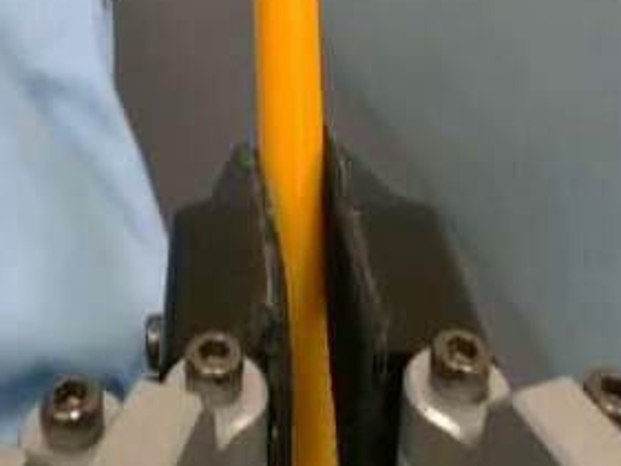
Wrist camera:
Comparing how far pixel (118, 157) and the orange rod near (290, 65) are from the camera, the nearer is the orange rod near (290, 65).
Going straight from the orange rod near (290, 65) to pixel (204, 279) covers 3.3 centimeters.
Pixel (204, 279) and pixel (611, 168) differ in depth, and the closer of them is pixel (204, 279).
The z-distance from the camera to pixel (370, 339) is 9.5 centimeters.
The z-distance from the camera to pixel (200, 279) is 10.0 centimeters.
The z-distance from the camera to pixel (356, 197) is 11.4 centimeters.
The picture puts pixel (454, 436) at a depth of 8.5 centimeters.
